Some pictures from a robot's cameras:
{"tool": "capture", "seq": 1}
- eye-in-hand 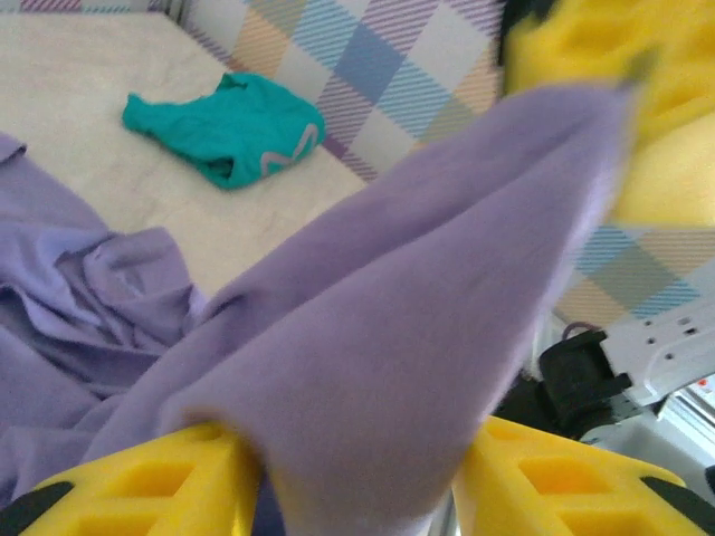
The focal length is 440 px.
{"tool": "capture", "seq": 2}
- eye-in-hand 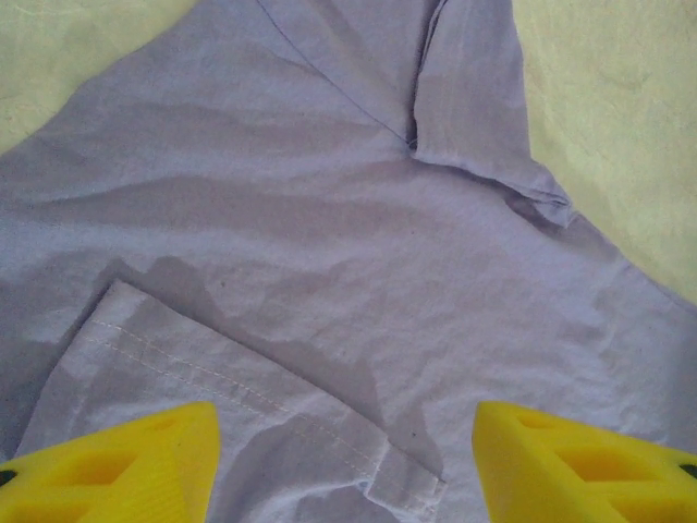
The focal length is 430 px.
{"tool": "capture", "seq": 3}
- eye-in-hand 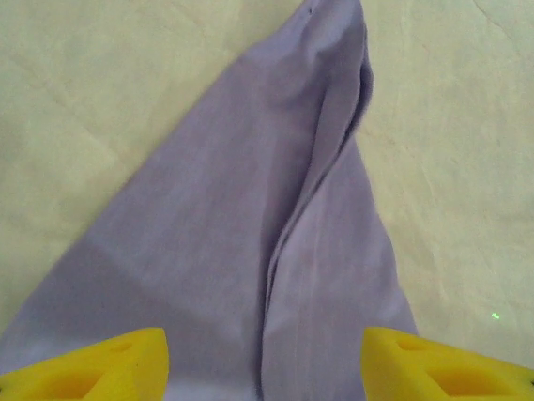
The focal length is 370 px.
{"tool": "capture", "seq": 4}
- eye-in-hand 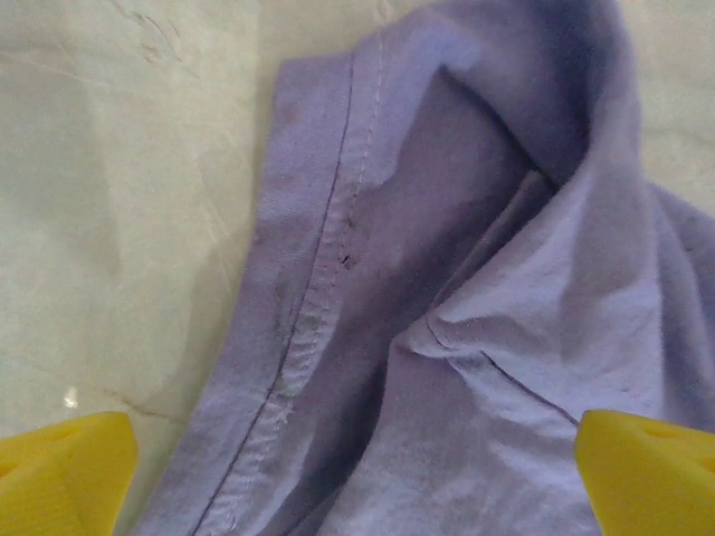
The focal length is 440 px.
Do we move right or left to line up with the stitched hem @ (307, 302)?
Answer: Left.
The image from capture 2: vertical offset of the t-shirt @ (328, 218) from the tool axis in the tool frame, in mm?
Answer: 6 mm up.
